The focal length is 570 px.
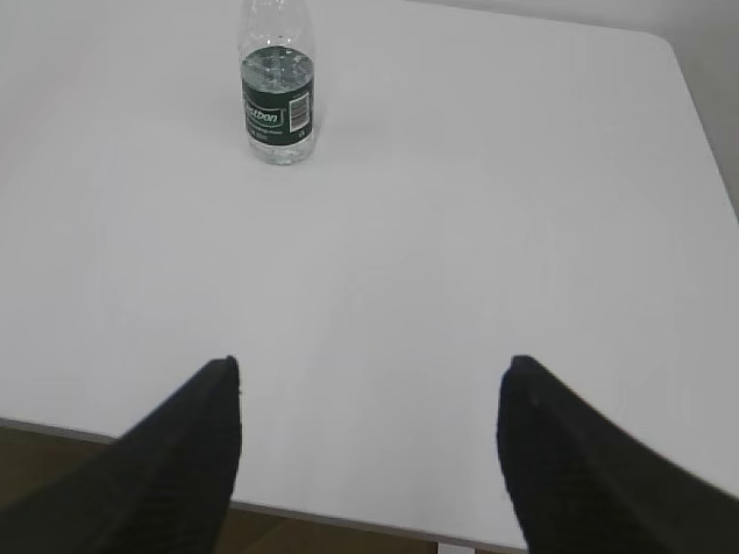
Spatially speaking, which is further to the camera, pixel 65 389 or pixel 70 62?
pixel 70 62

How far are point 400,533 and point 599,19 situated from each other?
24.96 inches

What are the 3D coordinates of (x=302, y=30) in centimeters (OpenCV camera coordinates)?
(-5.0, -18.3, 41.9)

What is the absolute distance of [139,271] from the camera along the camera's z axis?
423 mm

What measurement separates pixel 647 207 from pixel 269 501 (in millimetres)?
394

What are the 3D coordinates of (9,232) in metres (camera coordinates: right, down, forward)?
(-0.272, -0.034, 0.435)

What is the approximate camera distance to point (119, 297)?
409 millimetres

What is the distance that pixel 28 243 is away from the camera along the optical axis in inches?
16.95

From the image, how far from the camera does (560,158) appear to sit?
21.00 inches

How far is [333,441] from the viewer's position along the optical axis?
359 millimetres

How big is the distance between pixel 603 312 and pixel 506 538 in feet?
0.61

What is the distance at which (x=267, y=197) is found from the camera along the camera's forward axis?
477 mm

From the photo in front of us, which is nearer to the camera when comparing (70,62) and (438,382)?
(438,382)

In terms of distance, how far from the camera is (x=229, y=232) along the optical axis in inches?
17.77

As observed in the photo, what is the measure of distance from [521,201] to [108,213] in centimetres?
34.2

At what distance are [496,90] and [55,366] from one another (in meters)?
0.47

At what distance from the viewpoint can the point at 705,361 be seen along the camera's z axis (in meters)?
0.41

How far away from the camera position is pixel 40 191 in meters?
0.46

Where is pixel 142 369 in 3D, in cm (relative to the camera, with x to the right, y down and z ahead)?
(-14.8, 6.0, 37.7)

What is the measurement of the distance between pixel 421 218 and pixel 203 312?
19.1 cm
